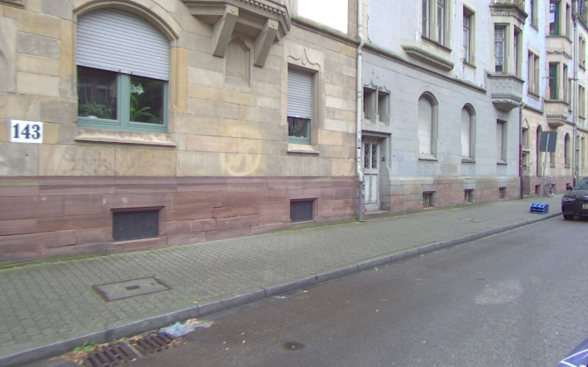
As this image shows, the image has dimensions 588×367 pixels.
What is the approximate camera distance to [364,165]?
12.4 metres

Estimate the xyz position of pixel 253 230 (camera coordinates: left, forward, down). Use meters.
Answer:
(0.85, 8.00, 0.92)

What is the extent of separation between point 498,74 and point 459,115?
13.3 ft

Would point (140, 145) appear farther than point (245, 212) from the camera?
No

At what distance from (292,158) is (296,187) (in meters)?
0.64

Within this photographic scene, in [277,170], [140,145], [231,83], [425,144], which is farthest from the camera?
[425,144]

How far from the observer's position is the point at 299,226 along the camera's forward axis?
29.6 feet

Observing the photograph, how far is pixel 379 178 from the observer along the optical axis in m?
12.0

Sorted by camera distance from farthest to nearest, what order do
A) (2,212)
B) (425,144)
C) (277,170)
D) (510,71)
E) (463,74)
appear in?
(510,71), (463,74), (425,144), (277,170), (2,212)

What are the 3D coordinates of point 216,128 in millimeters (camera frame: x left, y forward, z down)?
(1506, 7345, -1022)

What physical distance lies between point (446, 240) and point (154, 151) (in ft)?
20.4

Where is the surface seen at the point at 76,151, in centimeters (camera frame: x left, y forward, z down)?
(326, 555, -47)

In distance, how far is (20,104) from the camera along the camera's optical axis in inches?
197

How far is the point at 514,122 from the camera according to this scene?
1947 centimetres

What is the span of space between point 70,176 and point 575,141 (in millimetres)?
32069

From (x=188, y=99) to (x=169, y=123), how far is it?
0.55 meters

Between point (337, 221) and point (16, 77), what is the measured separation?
7349 millimetres

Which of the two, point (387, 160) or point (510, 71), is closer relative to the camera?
point (387, 160)

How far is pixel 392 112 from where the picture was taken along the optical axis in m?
11.8

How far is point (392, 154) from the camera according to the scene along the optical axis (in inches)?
468

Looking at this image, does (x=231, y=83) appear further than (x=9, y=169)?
Yes

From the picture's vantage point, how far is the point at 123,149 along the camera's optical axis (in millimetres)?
6062

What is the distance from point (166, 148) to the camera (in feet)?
21.6
